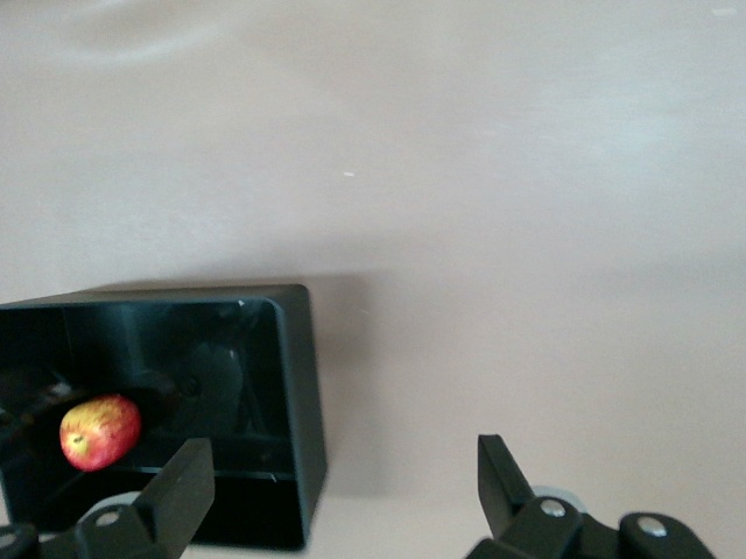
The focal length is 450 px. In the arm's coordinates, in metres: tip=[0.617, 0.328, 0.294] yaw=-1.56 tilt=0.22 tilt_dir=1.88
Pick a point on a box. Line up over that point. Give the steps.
Box: at (291, 395)
Where the gripper would land: (423, 289)
Error right in the picture ≈ -0.092 m
Error up in the picture ≈ -0.065 m
Picture right, in the arm's axes = (cos(yaw), sin(yaw)) = (cos(-1.56), sin(-1.56)) = (0.011, -1.000)
Picture up, in the arm's axes = (-sin(yaw), cos(yaw)) = (1.000, 0.011)
Move = error right × picture right + error up × picture up = -0.092 × (0.011, -1.000) + (-0.065) × (1.000, 0.011) = (-0.066, 0.091) m
New position = tip + move = (0.617, 0.328) + (-0.066, 0.091) = (0.551, 0.419) m
Length of the move = √((-0.066)² + 0.091²) = 0.112 m
Lined up to begin with (within 0.02 m)? 0.112 ≥ 0.02, so no
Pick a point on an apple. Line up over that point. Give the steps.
Apple: at (98, 431)
Where the gripper would land: (423, 289)
Error right in the picture ≈ -0.325 m
Error up in the picture ≈ -0.144 m
Picture right, in the arm's axes = (cos(yaw), sin(yaw)) = (cos(-1.56), sin(-1.56)) = (0.011, -1.000)
Picture up, in the arm's axes = (-sin(yaw), cos(yaw)) = (1.000, 0.011)
Move = error right × picture right + error up × picture up = -0.325 × (0.011, -1.000) + (-0.144) × (1.000, 0.011) = (-0.148, 0.323) m
New position = tip + move = (0.617, 0.328) + (-0.148, 0.323) = (0.469, 0.651) m
Length of the move = √((-0.148)² + 0.323²) = 0.355 m
Lined up to begin with (within 0.02 m)? 0.355 ≥ 0.02, so no
